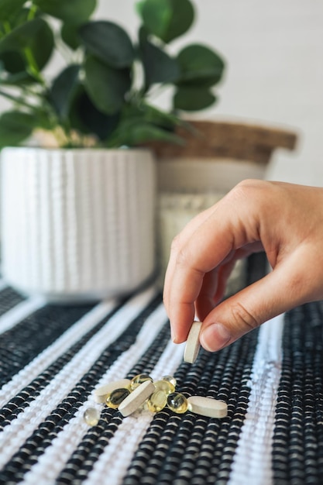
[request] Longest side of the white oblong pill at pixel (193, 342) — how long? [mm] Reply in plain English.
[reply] Roughly 19 mm.
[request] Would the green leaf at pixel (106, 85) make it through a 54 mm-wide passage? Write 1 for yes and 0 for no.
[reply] 1
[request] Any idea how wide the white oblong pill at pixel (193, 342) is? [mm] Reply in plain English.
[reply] Maybe 6 mm.
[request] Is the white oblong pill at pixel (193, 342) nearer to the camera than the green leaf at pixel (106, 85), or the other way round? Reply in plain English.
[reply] It's the white oblong pill.
